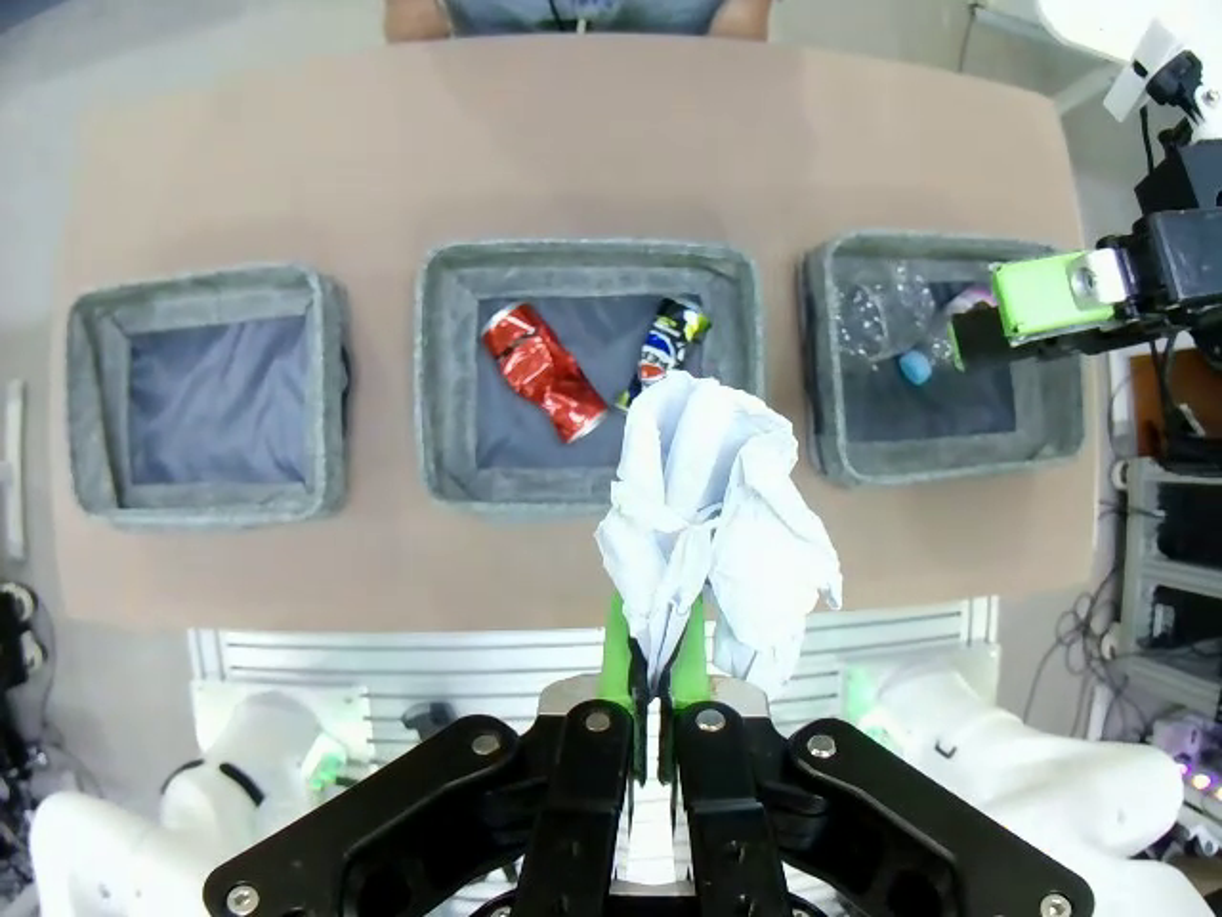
the crushed red can at (541, 371) grasp width: 57 millimeters
d(the crushed dark can at (680, 323), the crushed red can at (541, 371)): 126 millimeters
approx. length of the crushed red can at (541, 371): 129 millimeters
the crushed red can at (541, 371) distance to camera: 586 millimeters
range to the crushed dark can at (680, 323): 587 millimeters
